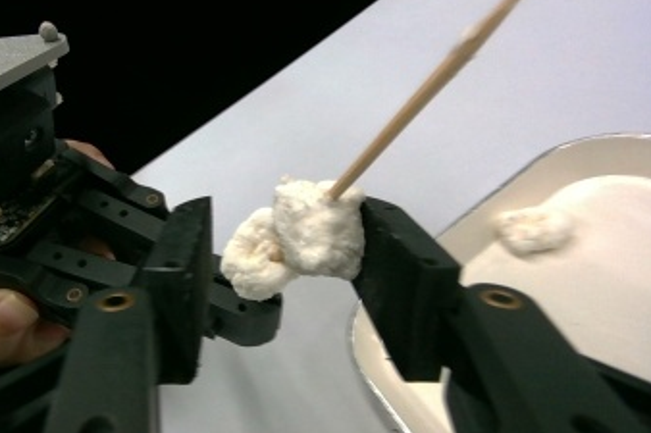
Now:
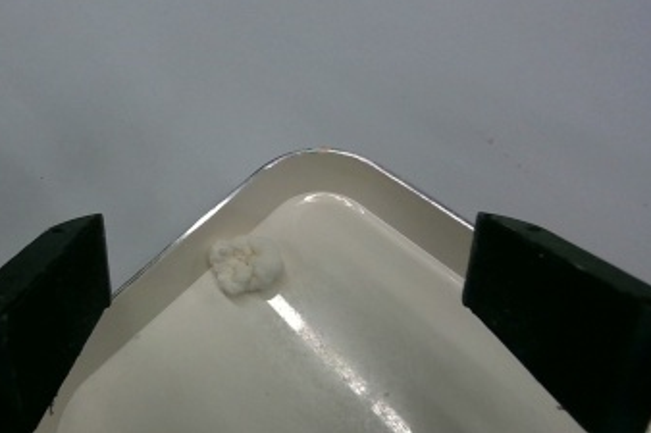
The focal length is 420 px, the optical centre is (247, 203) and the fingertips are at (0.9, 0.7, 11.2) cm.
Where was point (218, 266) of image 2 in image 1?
[508, 230]
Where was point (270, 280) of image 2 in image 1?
[563, 237]
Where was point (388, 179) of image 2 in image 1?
out of view
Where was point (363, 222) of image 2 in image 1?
out of view
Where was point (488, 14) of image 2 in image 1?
out of view
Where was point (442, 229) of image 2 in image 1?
out of view
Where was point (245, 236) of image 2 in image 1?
[532, 208]
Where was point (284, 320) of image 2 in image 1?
[583, 269]
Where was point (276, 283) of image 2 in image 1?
[566, 244]
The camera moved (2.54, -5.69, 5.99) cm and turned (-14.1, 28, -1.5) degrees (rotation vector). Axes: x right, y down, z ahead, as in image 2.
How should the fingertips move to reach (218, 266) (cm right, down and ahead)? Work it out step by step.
Match in image 1: (508, 230)
Lens distortion: small
Corrected for the turn = (508, 230) rotated by (14.1, -28, 1.5) degrees = (277, 131)
Disparity in y = 131 - 266 = -135 px
Pixels from centre = 131 - 203 = -72 px
Depth = (focal length * move down - pixels from centre * move ahead) / disparity = (420 * (-5.69) - (-72) * 5.99) / (-135) = (-2389.8 - (-431.28)) / (-135) = -1958.52 / (-135) = 14.5 cm
Right of the camera = (x - centre x) * depth / focal length = (218 - 247) * 14.5 / 420 = -1.0 cm
Down from the camera = (y - centre y) * depth / focal length = (266 - 203) * 14.5 / 420 = 2.2 cm
Offset = (right, down, depth) - fingertips = (-1.0, 2.2, 14.5) - (0.9, 0.7, 11.2) = (-1.9, 1.5, 3.3) cm
If I closed now, would that point be between the fingertips? no
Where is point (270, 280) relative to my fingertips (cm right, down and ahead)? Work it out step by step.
Match in image 1: (563, 237)
Lens distortion: small
Corrected for the turn = (563, 237) rotated by (14.1, -28, 1.5) degrees = (314, 139)
Disparity in y = 139 - 280 = -141 px
Pixels from centre = 139 - 203 = -64 px
Depth = (focal length * move down - pixels from centre * move ahead) / disparity = (420 * (-5.69) - (-64) * 5.99) / (-141) = (-2389.8 - (-383.36)) / (-141) = -2006.44 / (-141) = 14.2 cm
Right of the camera = (x - centre x) * depth / focal length = (270 - 247) * 14.2 / 420 = 0.8 cm
Down from the camera = (y - centre y) * depth / focal length = (280 - 203) * 14.2 / 420 = 2.6 cm
Offset = (right, down, depth) - fingertips = (0.8, 2.6, 14.2) - (0.9, 0.7, 11.2) = (-0.1, 1.9, 3.0) cm
If I closed now, would that point be between the fingertips? no
